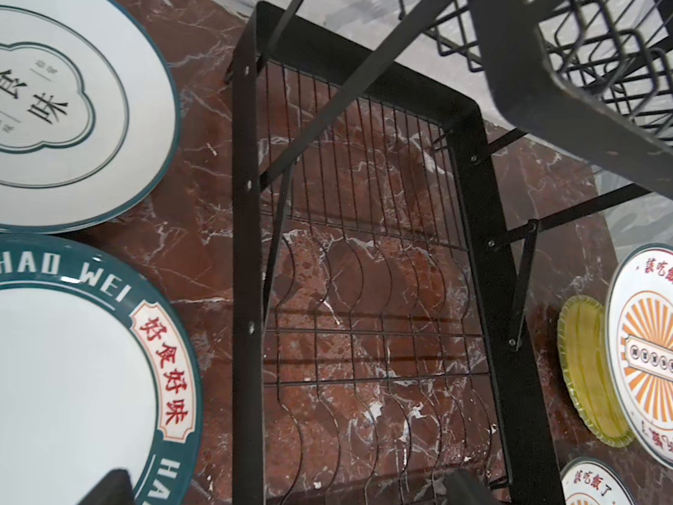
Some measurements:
1. What's the front-to-back distance from the point at (645, 153) to the point at (128, 158), relative to the camera?
11.6 cm
2. From the camera's viewpoint, is the point at (415, 262) closer in than the point at (277, 409)?
no
3. Which one is closer to the lens, the point at (260, 376) or the point at (196, 268), in this image?
the point at (260, 376)
4. What's the depth of the point at (277, 292) in this frame?
33.7 cm
5. Distance from the point at (415, 262) to the point at (260, 376)?
26.0 cm
